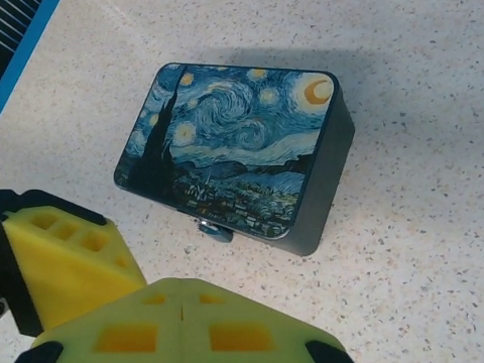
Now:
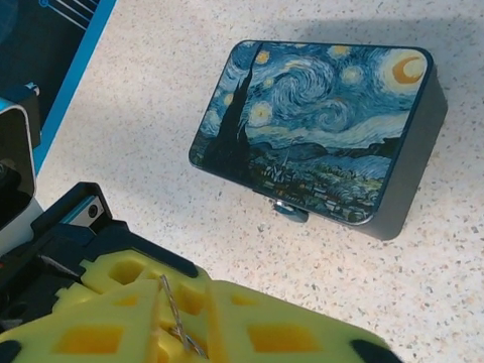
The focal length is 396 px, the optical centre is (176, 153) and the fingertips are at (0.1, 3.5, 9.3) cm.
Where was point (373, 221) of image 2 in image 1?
[290, 235]
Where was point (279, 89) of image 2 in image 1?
[202, 109]
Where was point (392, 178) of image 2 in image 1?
[306, 193]
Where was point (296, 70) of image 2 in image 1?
[218, 91]
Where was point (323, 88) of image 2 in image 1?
[243, 108]
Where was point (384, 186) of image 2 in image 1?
[299, 200]
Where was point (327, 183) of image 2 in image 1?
[247, 199]
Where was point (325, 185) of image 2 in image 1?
[245, 201]
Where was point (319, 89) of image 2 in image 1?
[239, 109]
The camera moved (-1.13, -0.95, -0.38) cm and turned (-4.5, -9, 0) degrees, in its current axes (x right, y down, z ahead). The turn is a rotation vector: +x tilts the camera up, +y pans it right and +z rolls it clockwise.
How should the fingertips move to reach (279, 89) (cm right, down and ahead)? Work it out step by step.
Match in image 1: (202, 109)
Lens distortion: small
Corrected for the turn = (202, 109) rotated by (4.5, 9, 0) degrees = (266, 76)
Parallax in x = 266 - 279 = -13 px
Pixels from centre = 266 - 176 = 90 px
Depth = (focal length * move right - pixels from centre * move ahead) / parallax = (396 * (-1.13) - 90 * (-0.38)) / (-13) = (-447.48 - (-34.2)) / (-13) = -413.28 / (-13) = 31.8 cm
Right of the camera = (x - centre x) * depth / focal length = (279 - 176) * 31.8 / 396 = 8.3 cm
Down from the camera = (y - centre y) * depth / focal length = (89 - 153) * 31.8 / 396 = -5.1 cm
Offset = (right, down, depth) - fingertips = (8.3, -5.1, 31.8) - (0.1, 3.5, 9.3) = (8.2, -8.6, 22.5) cm
Between the fingers? no
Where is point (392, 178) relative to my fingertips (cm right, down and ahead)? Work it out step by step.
Match in image 1: (306, 193)
Lens distortion: small
Corrected for the turn = (306, 193) rotated by (4.5, 9, 0) degrees = (378, 163)
Parallax in y = 163 - 178 = -15 px
Pixels from centre = 163 - 153 = 10 px
Depth = (focal length * move down - pixels from centre * move ahead) / parallax = (396 * (-0.95) - 10 * (-0.38)) / (-15) = (-376.2 - (-3.8)) / (-15) = -372.4 / (-15) = 24.8 cm
Right of the camera ≈ 13.7 cm
Down from the camera ≈ 1.6 cm
Offset = (right, down, depth) - fingertips = (13.7, 1.6, 24.8) - (0.1, 3.5, 9.3) = (13.6, -1.9, 15.5) cm
Between the fingers? no
